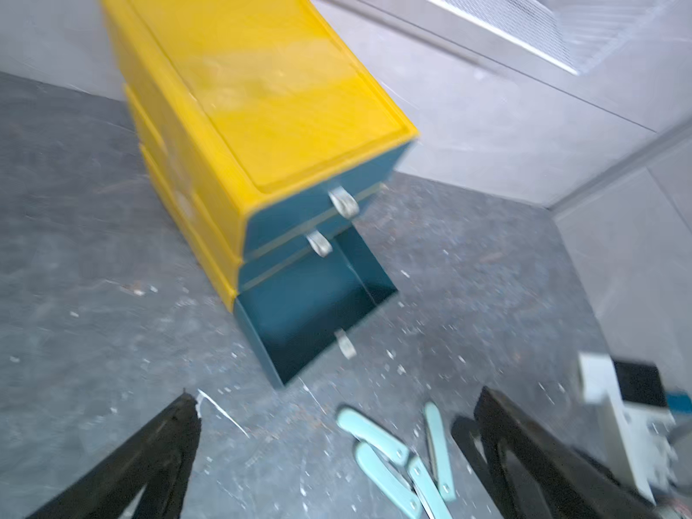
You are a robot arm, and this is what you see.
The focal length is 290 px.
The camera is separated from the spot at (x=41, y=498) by 24.5 centimeters.
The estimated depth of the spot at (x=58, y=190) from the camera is 33.7 centimeters.
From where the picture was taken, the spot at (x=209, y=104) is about 19.1 centimeters away.
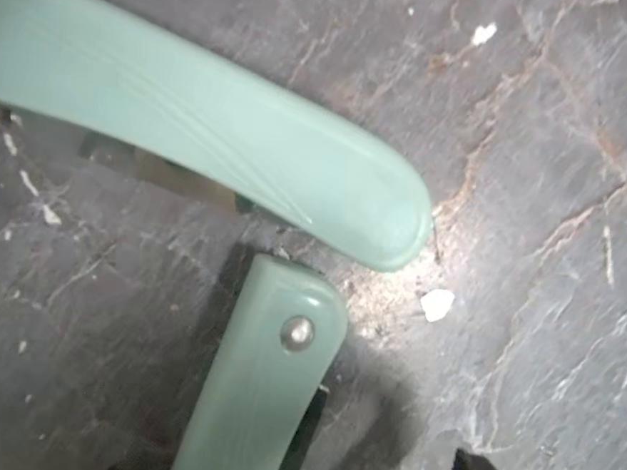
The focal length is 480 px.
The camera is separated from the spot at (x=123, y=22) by 7.6 centimeters.
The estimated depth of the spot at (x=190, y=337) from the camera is 9.4 centimeters.
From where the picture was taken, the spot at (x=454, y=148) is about 10.3 centimeters away.
